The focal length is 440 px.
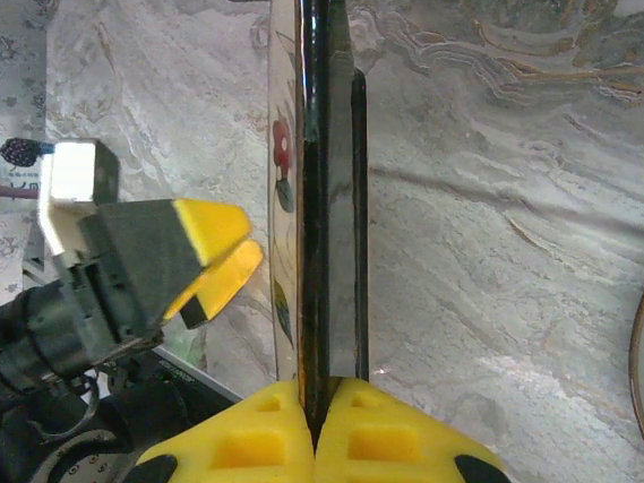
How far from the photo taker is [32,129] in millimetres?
523

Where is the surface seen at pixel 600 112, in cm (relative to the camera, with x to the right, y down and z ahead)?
(12.7, -5.9, 20.3)

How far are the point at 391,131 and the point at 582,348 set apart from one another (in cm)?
15.2

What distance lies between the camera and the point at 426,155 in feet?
0.820

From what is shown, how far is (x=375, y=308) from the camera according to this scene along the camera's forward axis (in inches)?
11.00

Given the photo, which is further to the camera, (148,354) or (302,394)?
(148,354)

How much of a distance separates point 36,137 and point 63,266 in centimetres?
41.0

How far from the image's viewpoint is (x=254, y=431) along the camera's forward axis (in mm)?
71

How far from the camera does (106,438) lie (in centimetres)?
30.5

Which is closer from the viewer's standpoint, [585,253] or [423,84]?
[585,253]

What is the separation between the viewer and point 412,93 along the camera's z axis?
250 millimetres

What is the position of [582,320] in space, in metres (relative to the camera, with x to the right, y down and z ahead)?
(0.127, 0.039, 0.217)

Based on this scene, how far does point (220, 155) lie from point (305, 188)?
281 millimetres

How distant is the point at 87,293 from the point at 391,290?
6.56 inches

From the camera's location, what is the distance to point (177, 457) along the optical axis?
0.206 ft

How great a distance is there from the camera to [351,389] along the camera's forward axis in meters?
0.087

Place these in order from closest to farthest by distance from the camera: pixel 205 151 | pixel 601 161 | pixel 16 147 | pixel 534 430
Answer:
pixel 601 161, pixel 534 430, pixel 205 151, pixel 16 147

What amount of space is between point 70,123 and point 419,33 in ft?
1.249

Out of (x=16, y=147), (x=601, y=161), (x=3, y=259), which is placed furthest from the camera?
(x=3, y=259)

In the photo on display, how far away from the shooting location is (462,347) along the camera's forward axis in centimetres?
25.2

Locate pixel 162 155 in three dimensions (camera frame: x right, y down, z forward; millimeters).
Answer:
(-138, -74, 377)

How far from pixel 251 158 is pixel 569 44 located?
0.671ft
